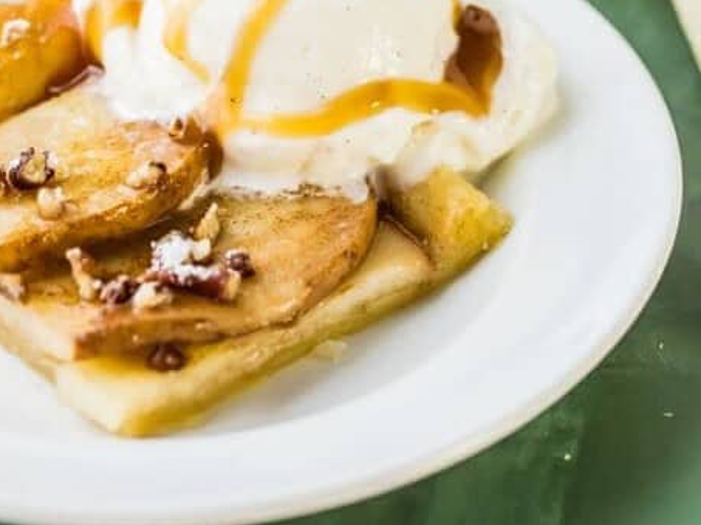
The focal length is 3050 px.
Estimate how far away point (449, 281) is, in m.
0.465
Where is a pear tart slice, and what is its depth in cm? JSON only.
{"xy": [115, 220], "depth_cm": 45.7}
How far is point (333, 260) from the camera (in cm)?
45.2
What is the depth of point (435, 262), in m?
0.464
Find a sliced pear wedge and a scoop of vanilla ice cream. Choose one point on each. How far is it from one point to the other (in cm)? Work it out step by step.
Sliced pear wedge: pixel (263, 299), depth ≈ 44.7 cm
Scoop of vanilla ice cream: pixel (297, 42), depth ≈ 48.0 cm
Gap across the image ≈ 3.8 cm
Depth gap = 48.0 - 44.7 = 3.3 cm
Straight-line distance = √(gap across the image² + depth gap²) = √(3.8² + 3.3²) = 5.0 cm
